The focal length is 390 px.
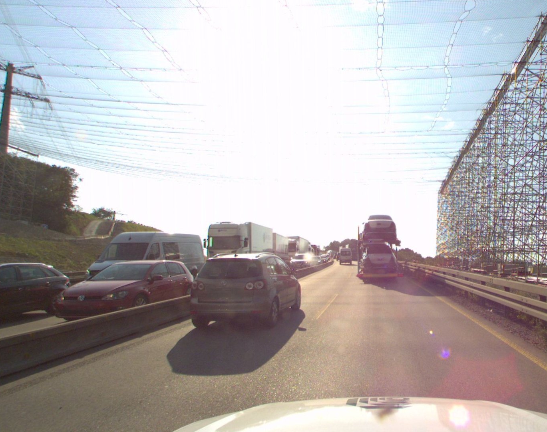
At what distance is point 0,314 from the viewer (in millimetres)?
10882

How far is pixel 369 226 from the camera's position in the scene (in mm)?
20110

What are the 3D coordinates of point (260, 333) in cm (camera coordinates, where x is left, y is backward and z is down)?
(20, -761, 222)

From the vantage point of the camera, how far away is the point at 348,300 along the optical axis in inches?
494

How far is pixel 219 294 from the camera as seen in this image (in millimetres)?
7472

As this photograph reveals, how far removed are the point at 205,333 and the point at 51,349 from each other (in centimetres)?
236

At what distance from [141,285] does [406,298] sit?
7671 mm

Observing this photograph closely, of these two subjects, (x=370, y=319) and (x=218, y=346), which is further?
(x=370, y=319)

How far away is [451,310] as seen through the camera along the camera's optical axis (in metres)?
9.21

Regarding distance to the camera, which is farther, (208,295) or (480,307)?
(480,307)

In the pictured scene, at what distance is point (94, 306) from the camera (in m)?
10.1

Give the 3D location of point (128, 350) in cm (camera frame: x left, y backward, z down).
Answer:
(227, -703, 221)

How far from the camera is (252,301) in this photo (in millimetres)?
7415

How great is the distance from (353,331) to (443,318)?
253 centimetres

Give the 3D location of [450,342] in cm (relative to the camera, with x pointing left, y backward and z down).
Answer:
(-293, -583, 207)

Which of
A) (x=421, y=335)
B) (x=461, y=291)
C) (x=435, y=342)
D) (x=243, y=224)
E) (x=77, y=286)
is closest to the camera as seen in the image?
(x=435, y=342)

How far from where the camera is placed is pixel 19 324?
422 inches

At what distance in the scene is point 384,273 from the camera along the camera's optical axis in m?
21.4

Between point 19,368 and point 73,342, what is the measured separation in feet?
3.50

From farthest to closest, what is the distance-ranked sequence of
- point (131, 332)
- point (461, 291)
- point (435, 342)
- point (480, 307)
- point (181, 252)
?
point (181, 252), point (461, 291), point (480, 307), point (131, 332), point (435, 342)

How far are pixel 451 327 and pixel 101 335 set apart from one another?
6401 mm

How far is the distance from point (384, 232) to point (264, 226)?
14974 millimetres

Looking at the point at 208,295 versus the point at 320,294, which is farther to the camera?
the point at 320,294
